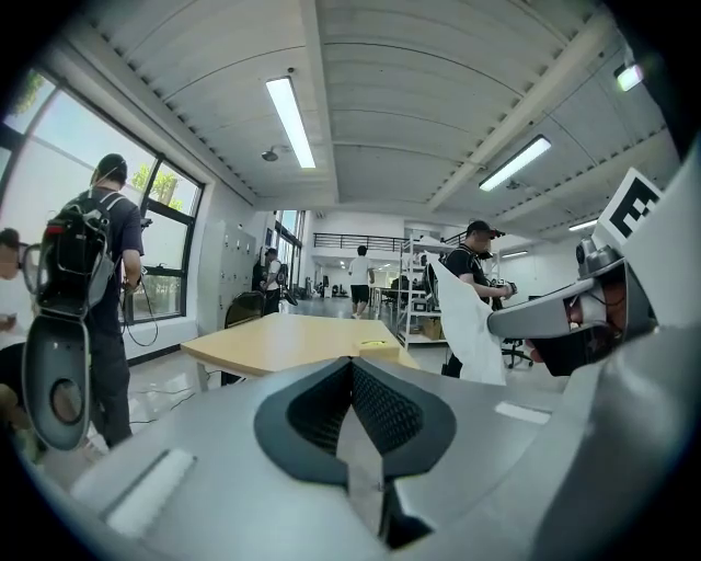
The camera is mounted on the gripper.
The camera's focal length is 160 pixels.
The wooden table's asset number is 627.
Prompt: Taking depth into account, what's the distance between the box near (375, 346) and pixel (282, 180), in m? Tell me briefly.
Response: About 3.01m.

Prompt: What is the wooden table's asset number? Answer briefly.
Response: 627

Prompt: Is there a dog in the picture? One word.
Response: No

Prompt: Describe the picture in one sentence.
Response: A fisheye view from a gripper shows a bright white workshop with a light wooden table, several people standing around, shelving and large windows.

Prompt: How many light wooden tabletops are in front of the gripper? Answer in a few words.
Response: One tabletop

